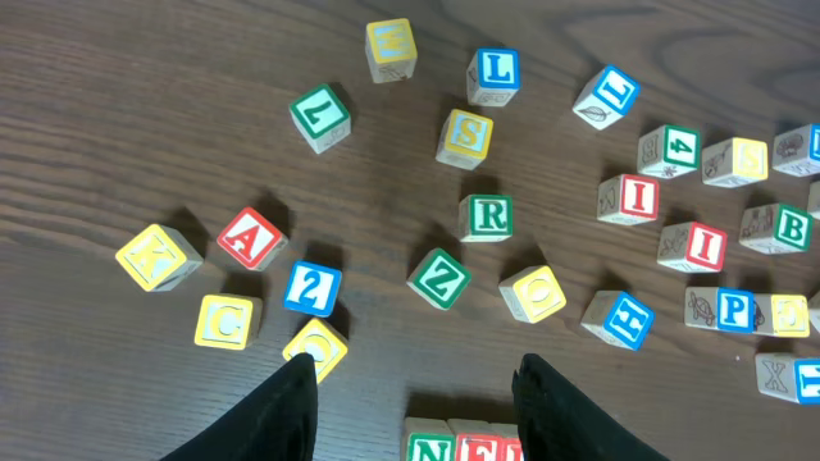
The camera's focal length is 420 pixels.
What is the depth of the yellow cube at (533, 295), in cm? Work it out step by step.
Actual size ≈ 3.5 cm
Edges: (521, 271), (545, 318)
Apparent size = √((545 - 521)² + (318 - 271)²) = 53 px
Depth = focal length · actual size / apparent size = 420 · 3.5 / 53 = 27.7 cm
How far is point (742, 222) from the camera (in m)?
0.340
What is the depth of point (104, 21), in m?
0.290
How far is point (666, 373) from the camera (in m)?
0.316
